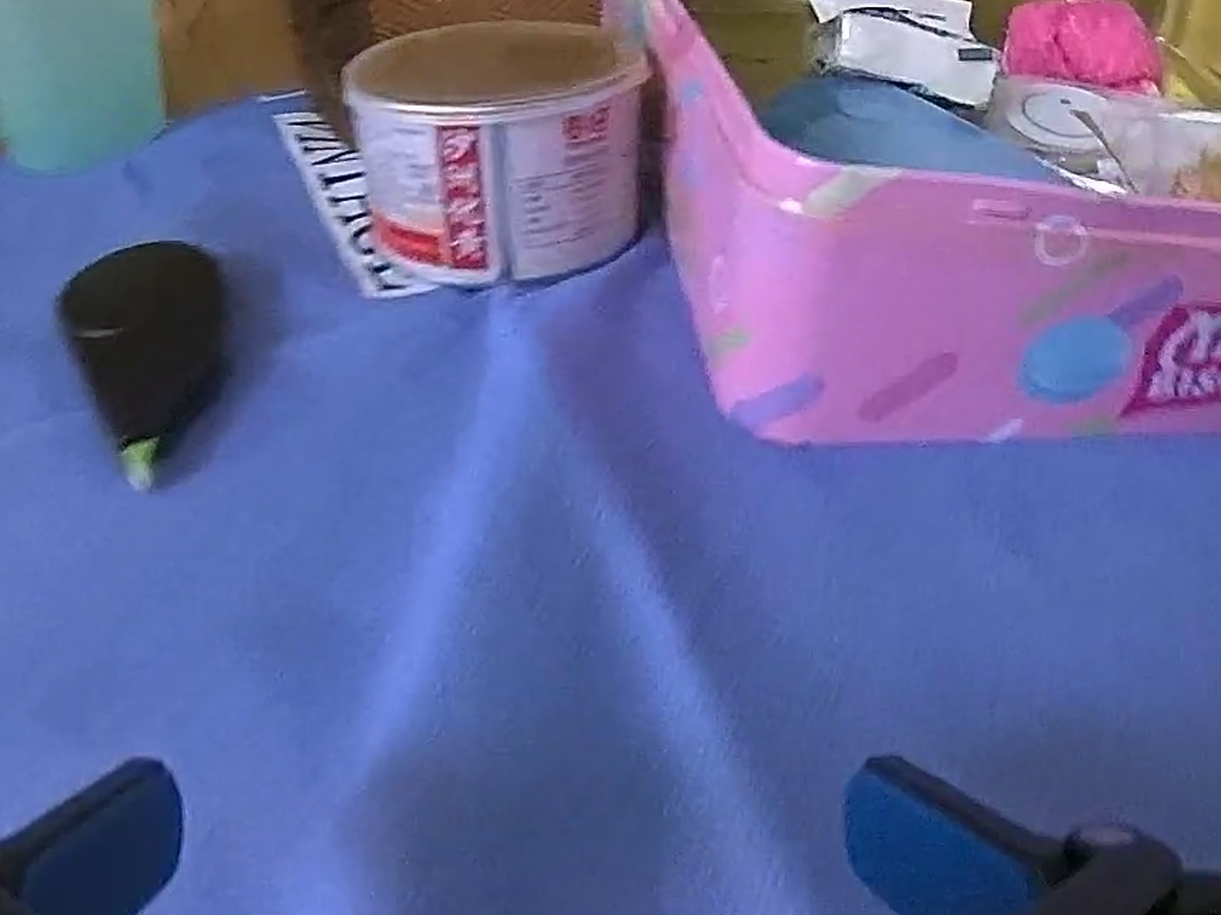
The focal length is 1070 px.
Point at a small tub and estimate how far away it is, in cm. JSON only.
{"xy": [493, 154], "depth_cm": 25.8}
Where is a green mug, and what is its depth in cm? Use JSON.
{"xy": [60, 34], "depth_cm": 34.9}
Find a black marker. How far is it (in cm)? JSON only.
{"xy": [141, 318], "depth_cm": 26.0}
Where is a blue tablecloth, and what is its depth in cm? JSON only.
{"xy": [502, 567], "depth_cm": 20.2}
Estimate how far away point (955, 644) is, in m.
0.195
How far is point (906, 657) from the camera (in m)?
0.193
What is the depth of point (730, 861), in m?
0.164
